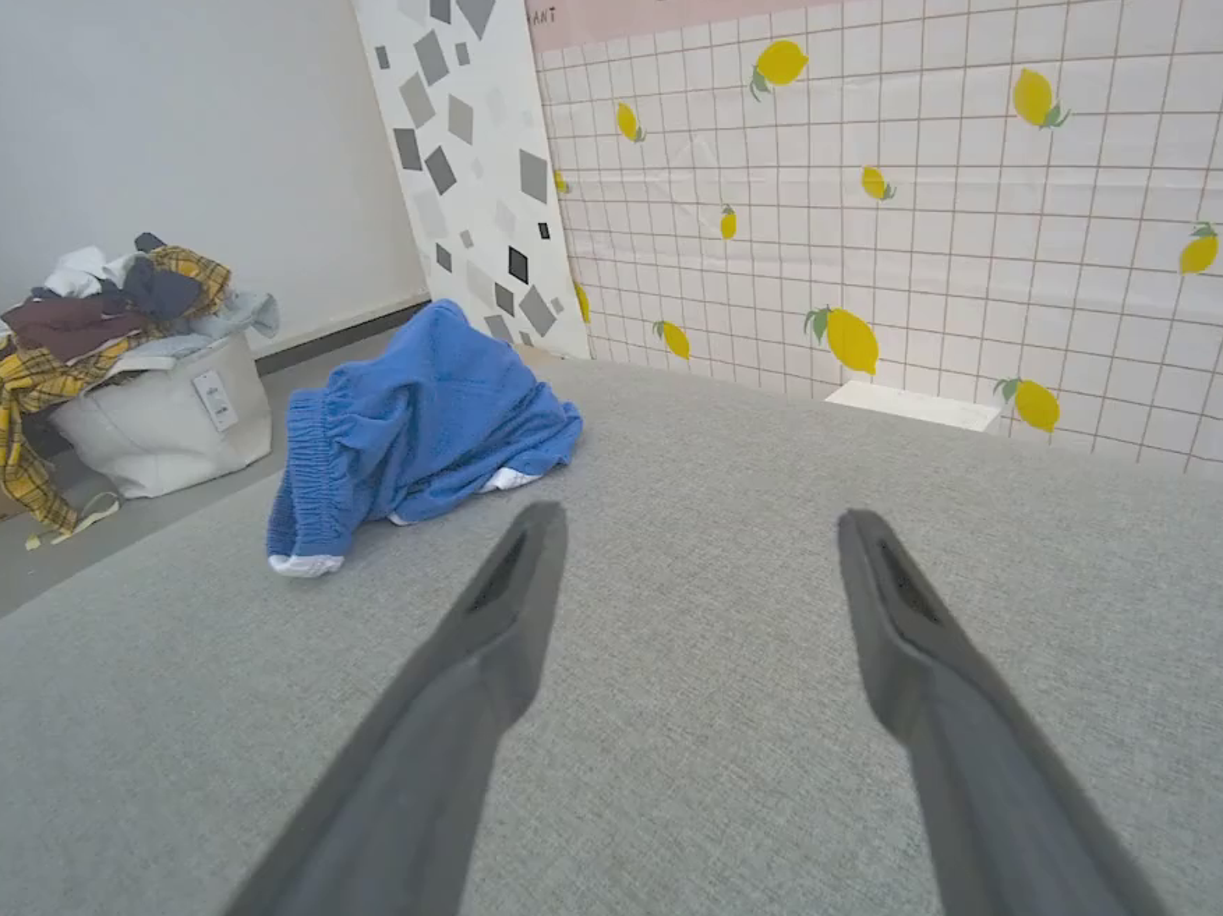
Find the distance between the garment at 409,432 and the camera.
0.345 metres
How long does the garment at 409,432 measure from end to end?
0.137 metres
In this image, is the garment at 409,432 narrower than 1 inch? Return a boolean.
False
